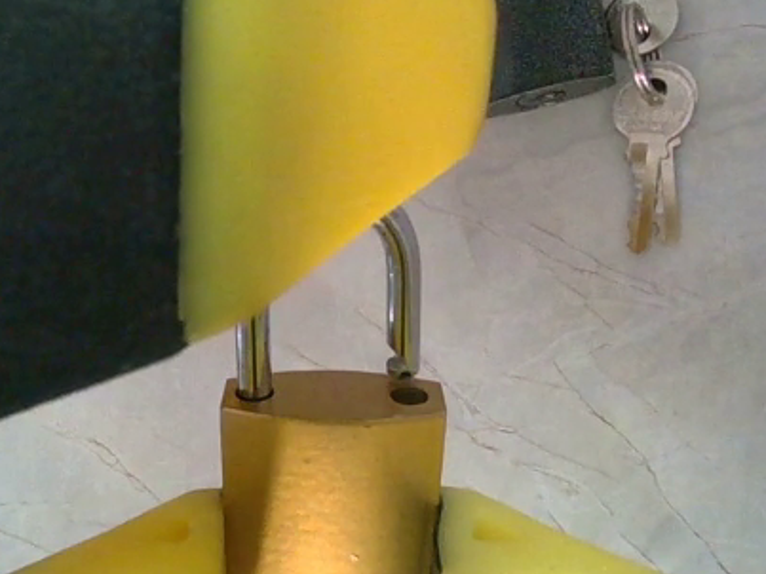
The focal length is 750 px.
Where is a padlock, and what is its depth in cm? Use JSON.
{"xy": [331, 451], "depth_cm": 7.8}
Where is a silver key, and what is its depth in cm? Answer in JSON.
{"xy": [652, 122], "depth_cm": 16.0}
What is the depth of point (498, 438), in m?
0.173
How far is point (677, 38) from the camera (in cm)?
16.1
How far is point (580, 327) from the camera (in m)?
0.166
